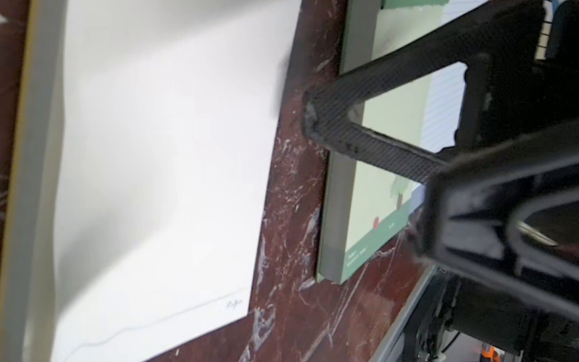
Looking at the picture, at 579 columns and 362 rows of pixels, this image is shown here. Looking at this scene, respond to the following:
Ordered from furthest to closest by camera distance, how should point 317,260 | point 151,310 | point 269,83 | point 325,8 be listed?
1. point 317,260
2. point 325,8
3. point 269,83
4. point 151,310

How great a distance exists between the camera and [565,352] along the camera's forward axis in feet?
1.513

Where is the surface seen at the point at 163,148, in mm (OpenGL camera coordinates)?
(-34, 8, -119)

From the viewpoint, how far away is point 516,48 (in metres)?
0.168

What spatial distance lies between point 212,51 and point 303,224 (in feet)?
0.396

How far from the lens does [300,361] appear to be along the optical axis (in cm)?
26.8

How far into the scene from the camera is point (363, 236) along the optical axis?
0.261m

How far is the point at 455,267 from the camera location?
9.9 cm

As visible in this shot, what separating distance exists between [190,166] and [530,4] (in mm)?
116

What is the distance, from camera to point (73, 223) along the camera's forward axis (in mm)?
99

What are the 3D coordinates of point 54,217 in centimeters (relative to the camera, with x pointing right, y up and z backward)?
(-5.2, -0.8, -9.4)

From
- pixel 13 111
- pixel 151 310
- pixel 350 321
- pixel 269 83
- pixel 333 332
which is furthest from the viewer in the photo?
pixel 350 321

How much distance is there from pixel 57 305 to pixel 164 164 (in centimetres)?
4.4

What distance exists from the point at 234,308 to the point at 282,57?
0.091 m

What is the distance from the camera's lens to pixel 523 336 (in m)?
0.488

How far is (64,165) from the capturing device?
9.2cm

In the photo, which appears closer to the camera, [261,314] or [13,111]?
[13,111]

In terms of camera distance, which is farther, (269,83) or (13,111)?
(269,83)

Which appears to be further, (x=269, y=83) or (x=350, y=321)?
(x=350, y=321)

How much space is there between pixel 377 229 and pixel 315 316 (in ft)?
0.182

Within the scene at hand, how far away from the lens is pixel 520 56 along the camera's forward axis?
170 millimetres

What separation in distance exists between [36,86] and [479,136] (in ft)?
0.471

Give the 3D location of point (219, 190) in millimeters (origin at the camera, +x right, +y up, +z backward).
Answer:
(-23, -3, -148)
